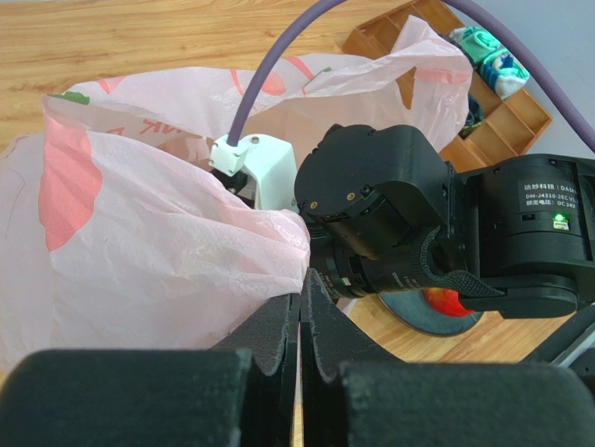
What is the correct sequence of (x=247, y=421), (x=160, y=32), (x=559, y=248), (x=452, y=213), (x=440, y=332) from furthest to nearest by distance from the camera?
1. (x=160, y=32)
2. (x=440, y=332)
3. (x=452, y=213)
4. (x=559, y=248)
5. (x=247, y=421)

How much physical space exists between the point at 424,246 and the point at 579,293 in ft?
0.270

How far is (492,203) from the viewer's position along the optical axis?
0.213 m

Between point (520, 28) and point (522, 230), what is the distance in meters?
0.747

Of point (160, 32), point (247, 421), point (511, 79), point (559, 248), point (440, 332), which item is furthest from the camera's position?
point (511, 79)

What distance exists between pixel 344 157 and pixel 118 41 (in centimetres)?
47.6

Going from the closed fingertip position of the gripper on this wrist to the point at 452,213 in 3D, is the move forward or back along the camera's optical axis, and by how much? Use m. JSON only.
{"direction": "forward", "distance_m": 0.057}

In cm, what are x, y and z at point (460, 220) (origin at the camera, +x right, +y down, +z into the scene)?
(8.8, -0.1, 21.5)

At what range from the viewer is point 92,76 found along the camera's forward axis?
1.648 ft

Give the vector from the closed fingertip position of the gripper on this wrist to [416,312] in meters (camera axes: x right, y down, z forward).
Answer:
(0.150, 0.093, 0.359)

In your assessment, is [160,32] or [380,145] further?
[160,32]

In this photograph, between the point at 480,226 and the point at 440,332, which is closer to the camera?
the point at 480,226

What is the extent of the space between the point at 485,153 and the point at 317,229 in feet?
1.991

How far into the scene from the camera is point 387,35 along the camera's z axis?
2.336ft

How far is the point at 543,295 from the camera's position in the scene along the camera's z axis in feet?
0.615

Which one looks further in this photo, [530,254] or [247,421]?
[530,254]

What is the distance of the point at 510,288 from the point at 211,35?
0.559 m

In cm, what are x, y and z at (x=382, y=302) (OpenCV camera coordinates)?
(11.0, 10.2, 51.8)

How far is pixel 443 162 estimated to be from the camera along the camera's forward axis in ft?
0.692

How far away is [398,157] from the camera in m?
0.177

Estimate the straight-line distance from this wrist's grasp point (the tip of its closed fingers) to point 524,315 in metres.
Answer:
0.134

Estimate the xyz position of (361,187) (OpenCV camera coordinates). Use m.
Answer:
(0.028, -0.016, 0.180)

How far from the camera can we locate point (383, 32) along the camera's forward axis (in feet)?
2.348

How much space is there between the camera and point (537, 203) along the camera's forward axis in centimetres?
19.8

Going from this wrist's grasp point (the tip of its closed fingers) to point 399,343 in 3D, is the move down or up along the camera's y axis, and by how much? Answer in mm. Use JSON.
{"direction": "down", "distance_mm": 132}

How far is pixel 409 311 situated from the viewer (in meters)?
0.504
